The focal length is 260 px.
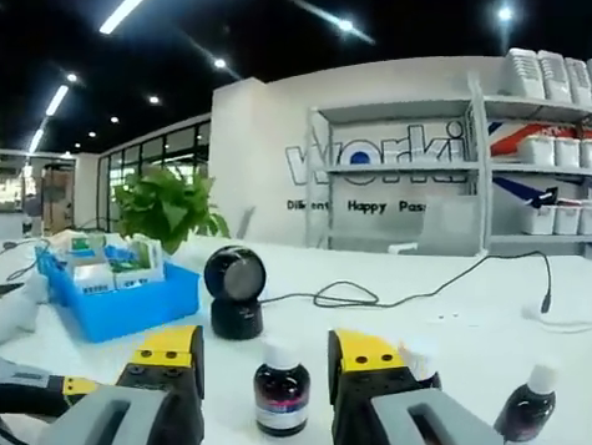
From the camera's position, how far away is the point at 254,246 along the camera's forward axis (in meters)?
1.18

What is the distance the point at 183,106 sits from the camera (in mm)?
4047

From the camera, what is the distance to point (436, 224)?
5.321ft

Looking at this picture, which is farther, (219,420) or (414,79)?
(414,79)

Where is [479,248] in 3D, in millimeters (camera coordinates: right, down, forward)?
(1116, 178, 1321)

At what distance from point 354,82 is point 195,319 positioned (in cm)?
291.0

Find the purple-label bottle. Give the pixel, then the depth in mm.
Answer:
(281,392), 176 mm

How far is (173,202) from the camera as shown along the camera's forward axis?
0.66 m

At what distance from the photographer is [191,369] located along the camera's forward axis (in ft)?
0.23

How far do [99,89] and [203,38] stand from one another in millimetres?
2198

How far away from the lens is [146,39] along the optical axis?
6.989 feet

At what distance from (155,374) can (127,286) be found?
0.40 m

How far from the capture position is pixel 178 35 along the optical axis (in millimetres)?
2203

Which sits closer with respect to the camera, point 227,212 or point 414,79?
point 414,79

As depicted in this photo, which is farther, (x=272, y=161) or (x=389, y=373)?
(x=272, y=161)

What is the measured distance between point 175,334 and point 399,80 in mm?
2992

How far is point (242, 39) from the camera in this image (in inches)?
95.30

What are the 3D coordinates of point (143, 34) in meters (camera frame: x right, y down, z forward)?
(-1.676, -2.103, 2.028)
